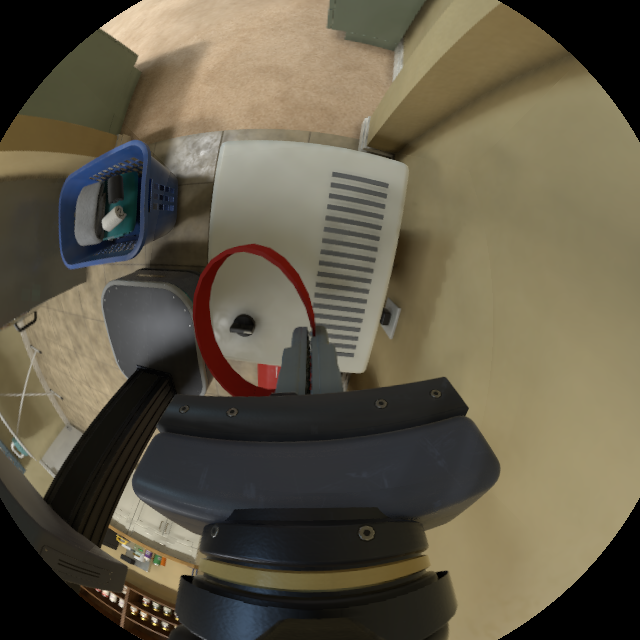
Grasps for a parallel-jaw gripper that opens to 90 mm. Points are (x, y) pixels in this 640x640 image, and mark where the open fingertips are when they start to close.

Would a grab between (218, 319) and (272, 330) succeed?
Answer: Yes

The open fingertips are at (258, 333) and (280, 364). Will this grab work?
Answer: No

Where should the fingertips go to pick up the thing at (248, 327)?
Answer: [[226, 320], [263, 329]]

